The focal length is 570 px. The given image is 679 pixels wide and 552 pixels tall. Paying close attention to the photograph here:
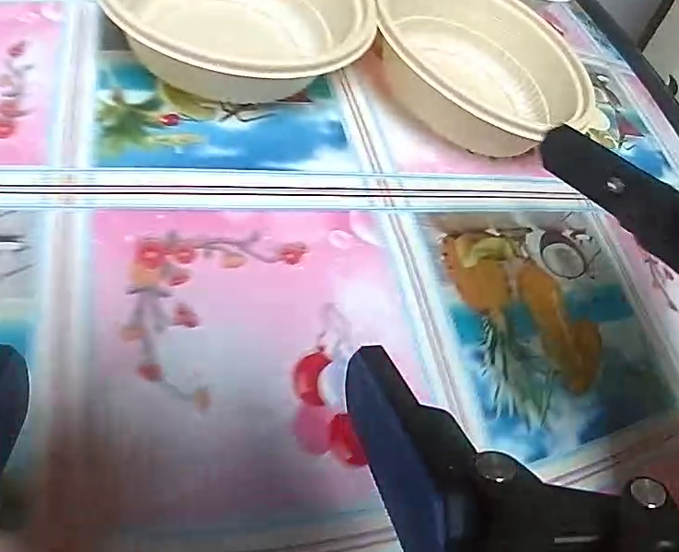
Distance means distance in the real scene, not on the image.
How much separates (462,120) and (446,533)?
0.210 metres

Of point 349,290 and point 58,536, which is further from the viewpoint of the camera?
point 349,290

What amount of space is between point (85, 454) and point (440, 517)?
4.38 inches

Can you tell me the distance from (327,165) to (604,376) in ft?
0.512

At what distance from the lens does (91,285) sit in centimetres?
17.5

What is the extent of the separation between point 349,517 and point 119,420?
0.076m

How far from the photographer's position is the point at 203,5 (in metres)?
0.275

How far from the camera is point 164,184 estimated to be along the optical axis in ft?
0.675

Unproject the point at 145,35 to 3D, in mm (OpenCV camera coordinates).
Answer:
(-74, -95, 199)

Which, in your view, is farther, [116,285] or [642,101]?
[642,101]

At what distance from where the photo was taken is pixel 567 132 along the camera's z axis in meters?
0.203

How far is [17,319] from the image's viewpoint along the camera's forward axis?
0.520ft

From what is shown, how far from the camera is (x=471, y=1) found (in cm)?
32.3

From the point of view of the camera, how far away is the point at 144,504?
0.478ft

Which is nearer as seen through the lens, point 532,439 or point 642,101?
point 532,439

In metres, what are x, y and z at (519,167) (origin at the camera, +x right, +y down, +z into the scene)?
(0.097, -0.053, 0.287)

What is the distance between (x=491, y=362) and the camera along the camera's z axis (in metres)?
0.215

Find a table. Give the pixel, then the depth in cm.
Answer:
(222,171), 21.9 cm
